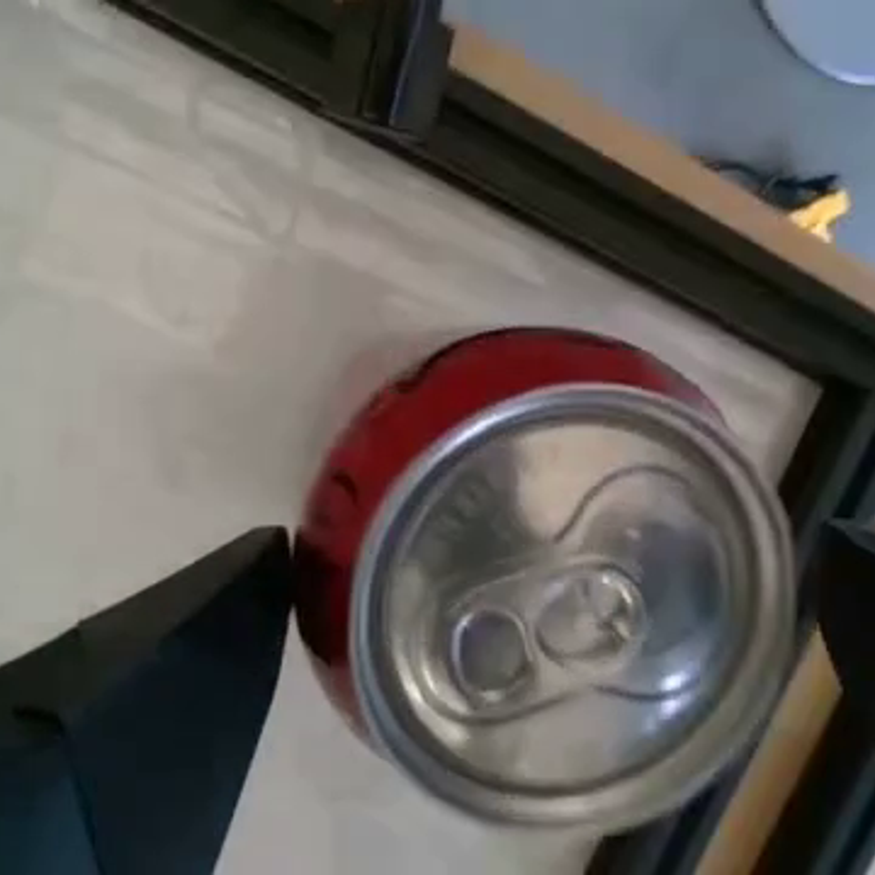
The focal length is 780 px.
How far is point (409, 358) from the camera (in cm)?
21.5
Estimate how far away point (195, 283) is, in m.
0.20
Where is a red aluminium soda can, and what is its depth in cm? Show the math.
Pixel: (543, 555)
Opposite edges: (348, 716), (741, 455)
Span in the image = sqrt((741 - 348)**2 + (716 - 455)**2) = 472 px
Physical span ~ 5.6 cm
Depth = focal length * physical span / span in the image = 780 * 5.6 / 472 = 9.3 cm
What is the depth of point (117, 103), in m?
0.19
